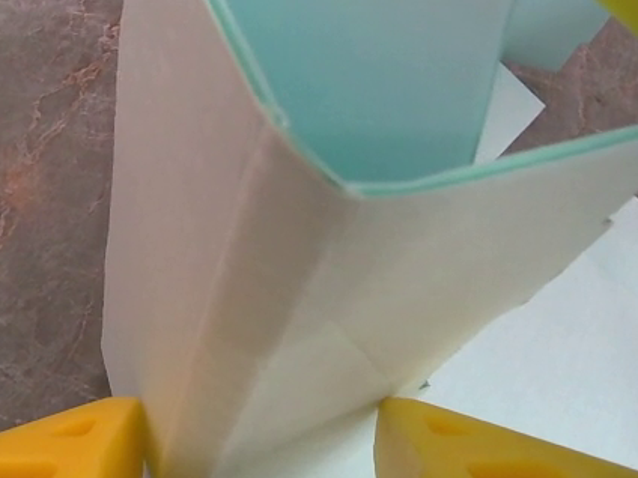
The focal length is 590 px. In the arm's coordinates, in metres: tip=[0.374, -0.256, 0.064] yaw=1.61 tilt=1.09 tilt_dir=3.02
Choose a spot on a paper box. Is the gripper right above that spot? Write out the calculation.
Paper box: at (229, 295)
Going straight down, the gripper lands at: (258, 424)
Gap right in the image ≈ -0.015 m
Gap up in the image ≈ 0.001 m
Image right, in the arm's axes = (cos(yaw), sin(yaw)) = (cos(1.61), sin(1.61)) = (-0.039, 0.999)
Image up, in the arm's axes = (-sin(yaw), cos(yaw)) = (-0.999, -0.039)
Move = gap right * image right + gap up * image up = -0.015 * (-0.039, 0.999) + 0.001 * (-0.999, -0.039) = (0.000, -0.015) m
Target = tip + move = (0.374, -0.256) + (0.000, -0.015) = (0.374, -0.271) m
Distance to move = sqrt(0.000^2 + (-0.015)^2) = 0.015 m
Lined up (within 0.02 m)? 0.015 < 0.02, so yes
